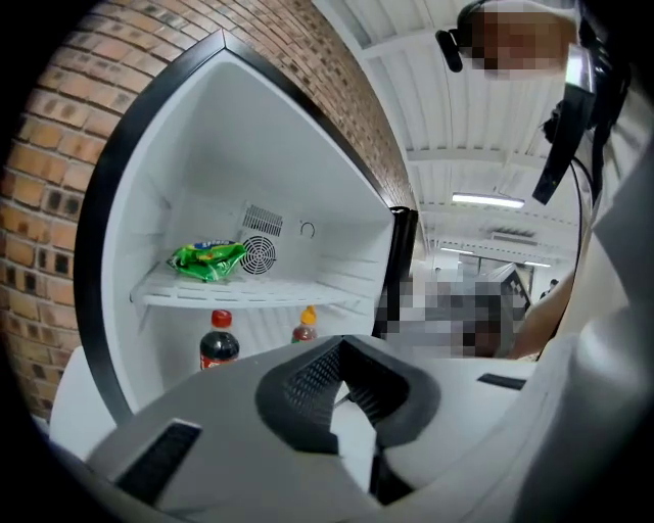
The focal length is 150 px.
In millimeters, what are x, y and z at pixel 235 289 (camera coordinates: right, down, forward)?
(-130, 41, 173)

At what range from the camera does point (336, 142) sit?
6.15 inches

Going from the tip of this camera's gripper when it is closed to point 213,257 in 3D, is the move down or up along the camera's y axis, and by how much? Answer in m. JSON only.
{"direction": "up", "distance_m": 0.053}

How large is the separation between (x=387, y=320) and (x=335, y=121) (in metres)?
0.876

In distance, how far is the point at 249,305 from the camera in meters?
0.149

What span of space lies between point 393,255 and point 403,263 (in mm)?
25

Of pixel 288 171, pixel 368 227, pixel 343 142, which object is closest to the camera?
pixel 343 142

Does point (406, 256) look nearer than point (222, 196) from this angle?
No

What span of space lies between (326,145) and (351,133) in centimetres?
82.3

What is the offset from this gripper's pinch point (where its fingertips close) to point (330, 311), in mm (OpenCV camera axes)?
(-26, 82, 267)

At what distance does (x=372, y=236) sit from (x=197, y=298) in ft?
1.078

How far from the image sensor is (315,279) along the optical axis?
1.402 feet

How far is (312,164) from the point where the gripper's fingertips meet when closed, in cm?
20.5

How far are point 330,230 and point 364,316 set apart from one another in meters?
0.240

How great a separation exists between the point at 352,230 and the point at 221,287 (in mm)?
304

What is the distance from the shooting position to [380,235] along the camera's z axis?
33.8 centimetres

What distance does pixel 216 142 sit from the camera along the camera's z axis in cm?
14.2

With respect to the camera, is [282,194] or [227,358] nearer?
[227,358]

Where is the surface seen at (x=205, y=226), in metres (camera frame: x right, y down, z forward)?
(-0.227, -0.055, 0.215)

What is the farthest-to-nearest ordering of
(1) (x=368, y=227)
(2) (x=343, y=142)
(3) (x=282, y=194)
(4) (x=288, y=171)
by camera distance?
(1) (x=368, y=227) > (3) (x=282, y=194) > (4) (x=288, y=171) > (2) (x=343, y=142)

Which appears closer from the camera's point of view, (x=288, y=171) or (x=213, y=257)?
(x=213, y=257)

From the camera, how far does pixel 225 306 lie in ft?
0.420

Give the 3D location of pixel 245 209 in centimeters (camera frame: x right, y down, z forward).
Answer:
(-18.1, -9.4, 26.9)

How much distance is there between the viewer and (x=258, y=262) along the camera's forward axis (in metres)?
0.302

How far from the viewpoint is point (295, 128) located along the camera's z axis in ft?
0.426

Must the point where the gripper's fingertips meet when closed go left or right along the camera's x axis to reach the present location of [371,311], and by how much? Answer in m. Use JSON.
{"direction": "right", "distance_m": 0.065}

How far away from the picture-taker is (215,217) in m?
0.226
